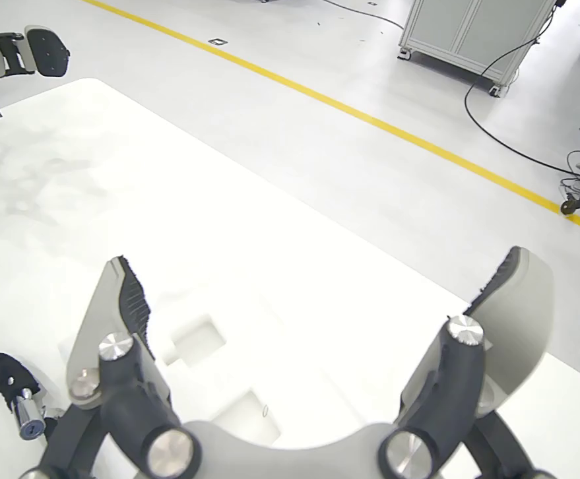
The estimated depth of the spot at pixel column 276, row 116 from the camera is 1.81 m.
The camera sees the spot at pixel column 318, row 341 at a depth of 0.35 m.
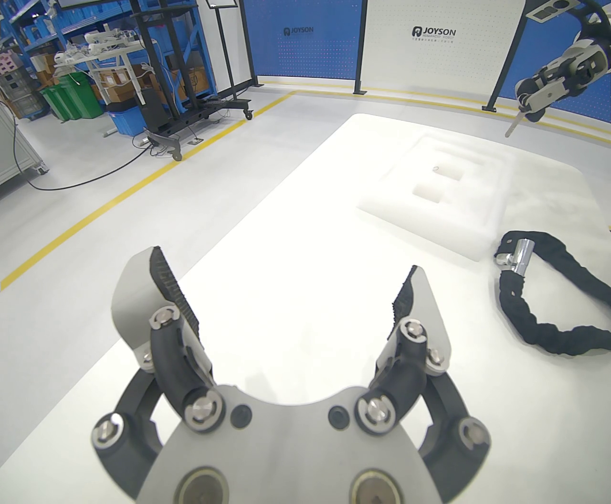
The estimated depth of the spot at pixel column 444, row 250 from the camera is 0.33 m.
The camera sees the spot at pixel column 240, row 71 at a depth of 3.02 m.
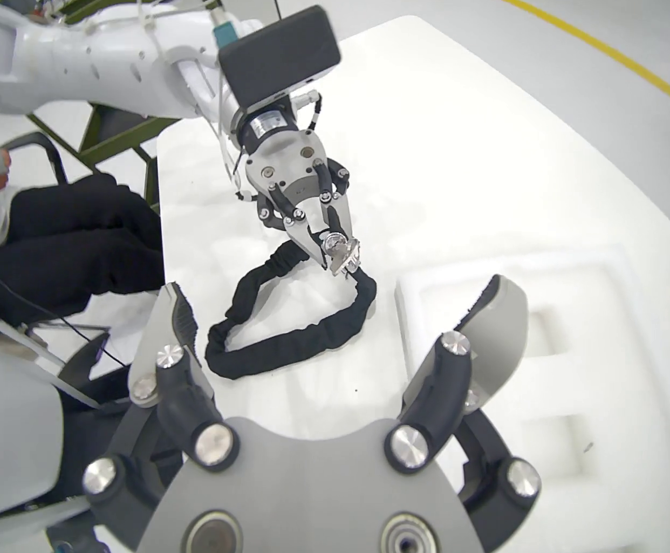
The estimated depth of the spot at pixel column 412, row 64 from the camera is 0.43 m.
The camera sees the spot at pixel column 532, row 57 at a depth of 1.28 m.
